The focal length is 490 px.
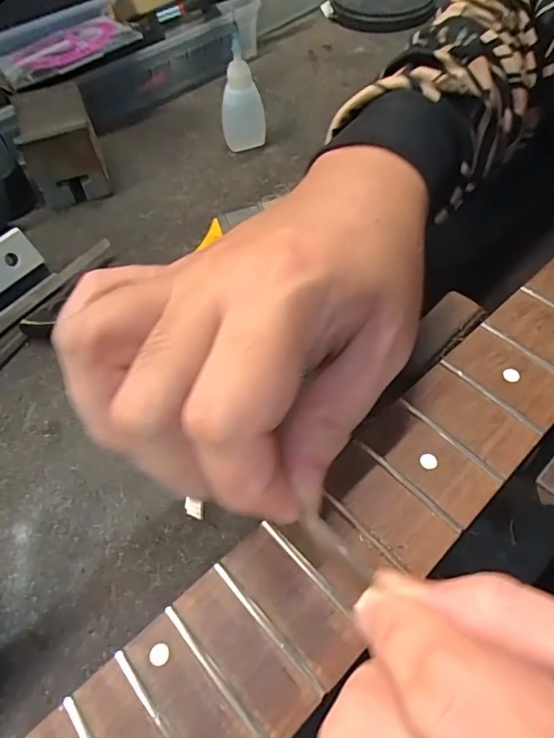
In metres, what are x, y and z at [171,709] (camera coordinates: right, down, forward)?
(-0.031, 0.099, 0.139)

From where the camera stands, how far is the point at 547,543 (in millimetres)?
233

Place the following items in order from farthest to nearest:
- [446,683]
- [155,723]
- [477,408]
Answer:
[477,408]
[155,723]
[446,683]

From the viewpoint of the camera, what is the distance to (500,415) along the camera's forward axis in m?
0.187

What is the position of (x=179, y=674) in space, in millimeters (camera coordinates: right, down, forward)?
(-29, 92, 145)

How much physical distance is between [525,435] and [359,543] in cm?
7.6

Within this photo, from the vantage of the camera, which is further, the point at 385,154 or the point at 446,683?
the point at 385,154

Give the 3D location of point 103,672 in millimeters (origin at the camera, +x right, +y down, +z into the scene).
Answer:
(-53, 93, 147)

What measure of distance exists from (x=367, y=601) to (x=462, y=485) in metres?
0.057

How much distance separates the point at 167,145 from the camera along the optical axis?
422 mm

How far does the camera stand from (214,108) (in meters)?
0.445

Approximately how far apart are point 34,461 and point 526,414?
243 mm

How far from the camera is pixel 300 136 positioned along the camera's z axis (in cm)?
42.1

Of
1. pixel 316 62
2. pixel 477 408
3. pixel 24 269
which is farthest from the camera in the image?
pixel 316 62

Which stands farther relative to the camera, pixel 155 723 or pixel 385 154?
pixel 385 154

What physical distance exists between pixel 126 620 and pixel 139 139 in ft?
1.227

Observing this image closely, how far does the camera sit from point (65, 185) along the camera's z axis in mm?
367

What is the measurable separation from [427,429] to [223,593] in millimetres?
94

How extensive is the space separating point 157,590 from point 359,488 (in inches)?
4.55

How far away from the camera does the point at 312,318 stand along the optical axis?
14.4 centimetres

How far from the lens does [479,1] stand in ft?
0.918

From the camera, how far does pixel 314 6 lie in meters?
0.553

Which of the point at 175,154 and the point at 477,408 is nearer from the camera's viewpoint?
the point at 477,408
